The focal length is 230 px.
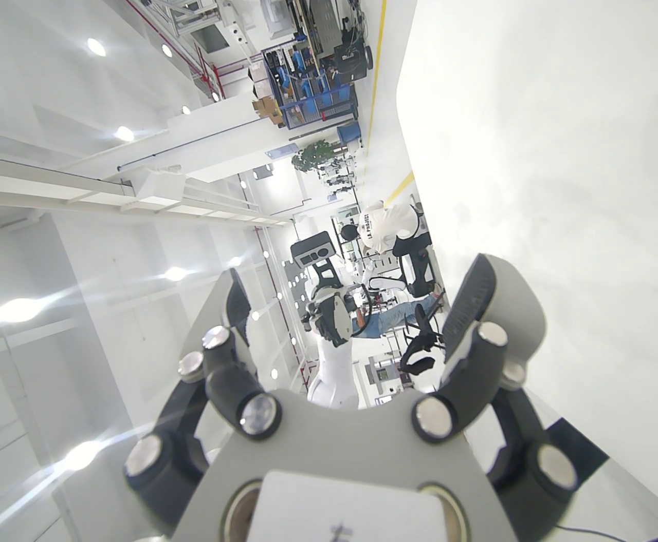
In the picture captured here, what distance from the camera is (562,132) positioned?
181 mm

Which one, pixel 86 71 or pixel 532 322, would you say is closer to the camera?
pixel 532 322

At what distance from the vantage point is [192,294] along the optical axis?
4.82m

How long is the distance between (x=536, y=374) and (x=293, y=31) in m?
4.55

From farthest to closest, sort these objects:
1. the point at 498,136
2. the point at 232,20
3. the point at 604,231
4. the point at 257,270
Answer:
1. the point at 257,270
2. the point at 232,20
3. the point at 498,136
4. the point at 604,231

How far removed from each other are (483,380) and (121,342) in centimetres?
538.2

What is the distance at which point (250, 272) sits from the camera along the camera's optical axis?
6.25 m

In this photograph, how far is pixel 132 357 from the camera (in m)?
3.76

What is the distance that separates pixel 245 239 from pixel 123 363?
359.9 centimetres

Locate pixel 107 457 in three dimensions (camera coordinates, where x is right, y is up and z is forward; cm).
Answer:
(-340.3, -287.6, 320.3)

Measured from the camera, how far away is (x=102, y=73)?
12.590 ft

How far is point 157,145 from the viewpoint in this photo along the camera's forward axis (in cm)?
442.2

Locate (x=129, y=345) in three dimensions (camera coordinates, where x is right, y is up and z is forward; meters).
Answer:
(-3.602, -1.517, 3.772)

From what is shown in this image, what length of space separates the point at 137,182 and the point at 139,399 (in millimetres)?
3670

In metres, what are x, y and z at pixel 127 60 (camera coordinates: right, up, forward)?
(-3.971, 3.458, 4.090)

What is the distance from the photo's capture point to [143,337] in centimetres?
395.1

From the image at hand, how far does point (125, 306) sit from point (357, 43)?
17.823 feet

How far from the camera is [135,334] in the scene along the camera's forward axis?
152.66 inches

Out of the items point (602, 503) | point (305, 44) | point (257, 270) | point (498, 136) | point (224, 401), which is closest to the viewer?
point (224, 401)

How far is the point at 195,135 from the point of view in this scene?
4.49 meters

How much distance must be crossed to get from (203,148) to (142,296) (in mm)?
3013

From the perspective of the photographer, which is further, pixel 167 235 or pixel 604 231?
pixel 167 235

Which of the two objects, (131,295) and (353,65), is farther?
(131,295)
